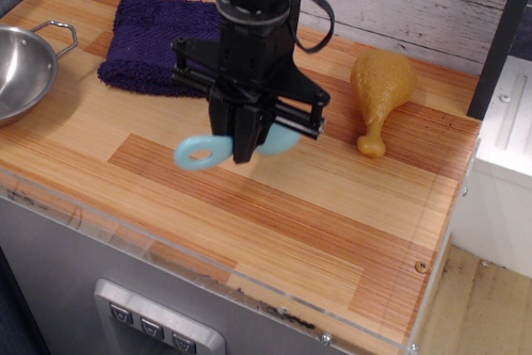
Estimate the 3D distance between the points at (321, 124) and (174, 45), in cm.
10.0
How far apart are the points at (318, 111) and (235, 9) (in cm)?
7.5
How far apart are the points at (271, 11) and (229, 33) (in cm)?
2.9
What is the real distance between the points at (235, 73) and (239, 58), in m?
0.012
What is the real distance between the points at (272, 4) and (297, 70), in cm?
5.5
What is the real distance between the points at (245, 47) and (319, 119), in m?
0.061
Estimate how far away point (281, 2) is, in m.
0.345
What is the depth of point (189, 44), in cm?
39.1
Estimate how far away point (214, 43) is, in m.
0.393
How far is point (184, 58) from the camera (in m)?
0.396
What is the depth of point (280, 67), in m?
0.378
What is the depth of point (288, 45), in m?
0.381
